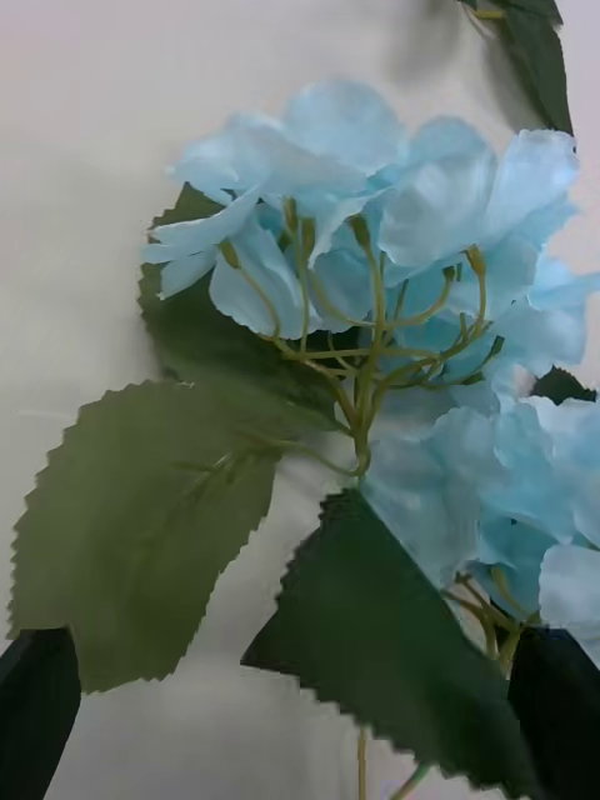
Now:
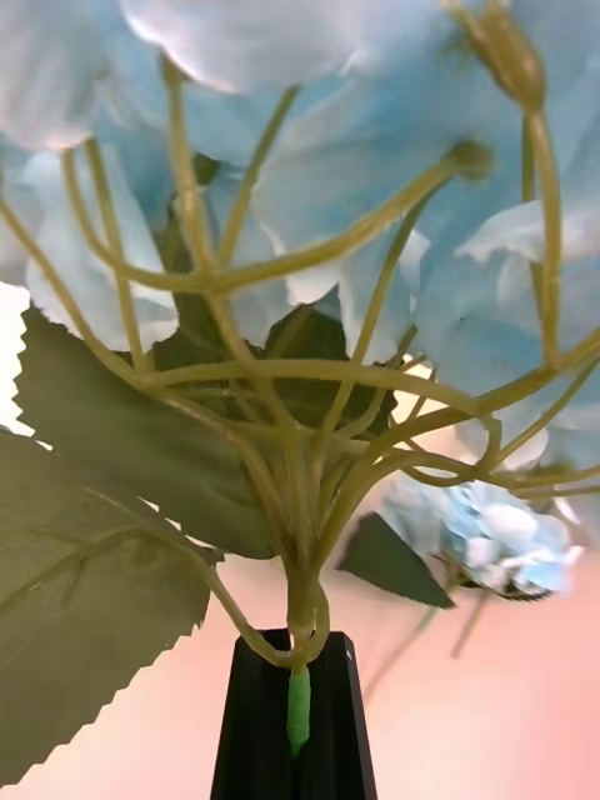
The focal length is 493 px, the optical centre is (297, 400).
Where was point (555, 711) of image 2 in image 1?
out of view
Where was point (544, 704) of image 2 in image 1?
out of view
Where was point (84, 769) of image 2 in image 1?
out of view
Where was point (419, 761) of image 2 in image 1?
out of view
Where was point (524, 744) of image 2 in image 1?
out of view
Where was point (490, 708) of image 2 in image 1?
out of view
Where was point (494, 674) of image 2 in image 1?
out of view
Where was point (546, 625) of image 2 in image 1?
out of view
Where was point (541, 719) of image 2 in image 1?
out of view
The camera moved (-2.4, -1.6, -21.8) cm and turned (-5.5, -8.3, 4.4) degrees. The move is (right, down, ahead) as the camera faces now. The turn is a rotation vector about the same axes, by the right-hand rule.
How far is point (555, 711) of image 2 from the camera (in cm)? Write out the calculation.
In image 1: out of view, so can't triangulate
Estimated depth ≈ 48.9 cm
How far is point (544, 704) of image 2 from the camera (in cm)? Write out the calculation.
In image 1: out of view, so can't triangulate
Estimated depth ≈ 48.5 cm
